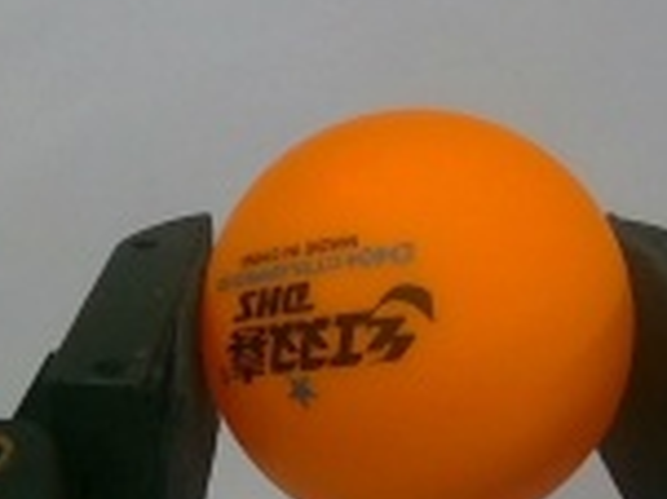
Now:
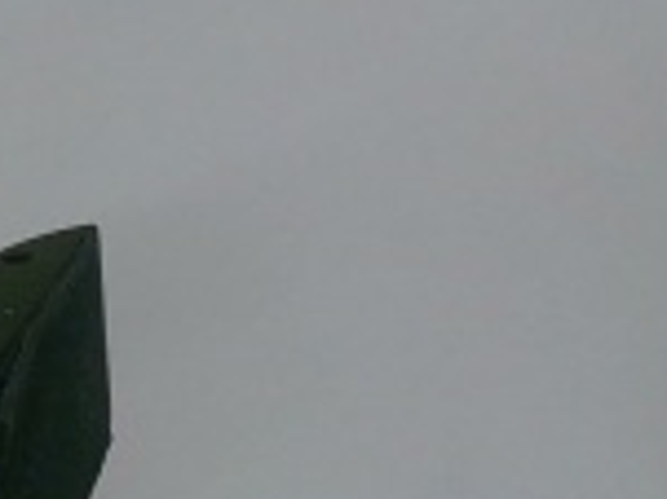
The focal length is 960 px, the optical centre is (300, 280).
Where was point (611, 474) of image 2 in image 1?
out of view
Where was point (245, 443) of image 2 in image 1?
out of view
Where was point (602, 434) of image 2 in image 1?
hidden
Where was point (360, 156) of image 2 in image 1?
[78, 200]
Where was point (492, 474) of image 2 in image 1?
out of view
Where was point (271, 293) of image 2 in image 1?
out of view
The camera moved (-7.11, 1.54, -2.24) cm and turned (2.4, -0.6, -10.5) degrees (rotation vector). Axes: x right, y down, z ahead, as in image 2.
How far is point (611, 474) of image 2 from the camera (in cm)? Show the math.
Same point in image 1: out of view, so can't triangulate
Depth by eye ~ 25.3 cm
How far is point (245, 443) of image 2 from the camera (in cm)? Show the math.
Same point in image 1: out of view, so can't triangulate
Depth by eye ~ 23.8 cm
